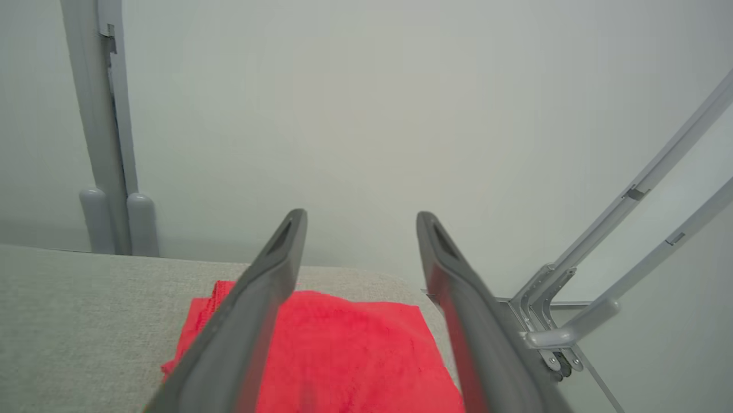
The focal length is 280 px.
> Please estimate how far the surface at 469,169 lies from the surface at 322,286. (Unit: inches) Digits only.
15.6
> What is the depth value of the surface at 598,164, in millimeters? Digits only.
628
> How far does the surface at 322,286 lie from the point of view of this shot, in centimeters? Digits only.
30.4
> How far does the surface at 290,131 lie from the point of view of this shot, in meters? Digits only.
0.440
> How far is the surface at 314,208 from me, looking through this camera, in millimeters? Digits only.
543
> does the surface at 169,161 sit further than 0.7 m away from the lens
no
